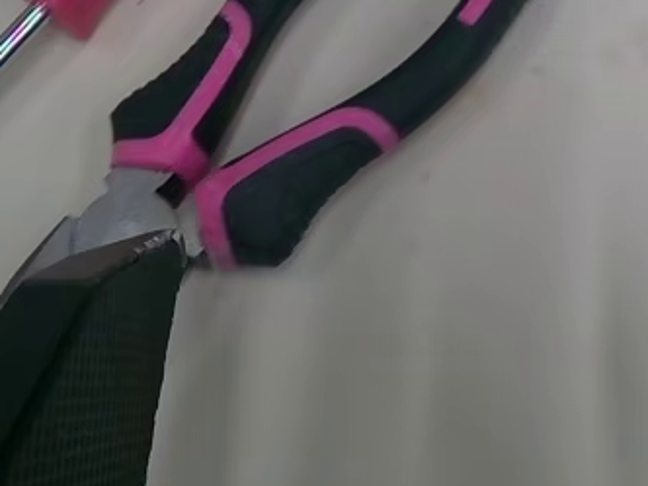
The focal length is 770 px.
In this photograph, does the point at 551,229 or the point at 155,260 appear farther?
the point at 551,229

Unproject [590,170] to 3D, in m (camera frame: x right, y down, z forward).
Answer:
(0.060, -0.016, 0.168)

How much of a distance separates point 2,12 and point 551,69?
5.44 inches

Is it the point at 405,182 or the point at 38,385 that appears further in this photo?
the point at 405,182

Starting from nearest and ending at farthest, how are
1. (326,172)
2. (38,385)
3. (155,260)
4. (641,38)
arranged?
(38,385), (155,260), (326,172), (641,38)

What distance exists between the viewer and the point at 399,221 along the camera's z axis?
0.169 meters

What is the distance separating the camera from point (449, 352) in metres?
0.159

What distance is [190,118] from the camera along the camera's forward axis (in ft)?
0.518

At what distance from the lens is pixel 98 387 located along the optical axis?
76mm

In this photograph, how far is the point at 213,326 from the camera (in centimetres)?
16.6

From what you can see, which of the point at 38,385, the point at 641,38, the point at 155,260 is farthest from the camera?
the point at 641,38

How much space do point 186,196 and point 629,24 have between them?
0.368ft

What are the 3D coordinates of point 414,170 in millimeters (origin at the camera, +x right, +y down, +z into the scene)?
(21, -16, 172)

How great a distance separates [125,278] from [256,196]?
6.7cm

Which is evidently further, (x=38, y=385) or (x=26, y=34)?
(x=26, y=34)

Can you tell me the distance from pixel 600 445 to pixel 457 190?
60mm

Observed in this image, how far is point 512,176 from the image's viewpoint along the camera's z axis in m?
0.169

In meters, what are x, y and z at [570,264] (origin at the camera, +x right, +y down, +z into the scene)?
(0.053, 0.005, 0.162)

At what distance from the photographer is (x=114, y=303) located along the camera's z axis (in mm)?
80

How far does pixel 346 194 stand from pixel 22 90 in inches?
3.31

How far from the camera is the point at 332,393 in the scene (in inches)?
6.26

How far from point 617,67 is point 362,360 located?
91 mm

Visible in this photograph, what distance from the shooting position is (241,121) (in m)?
0.180
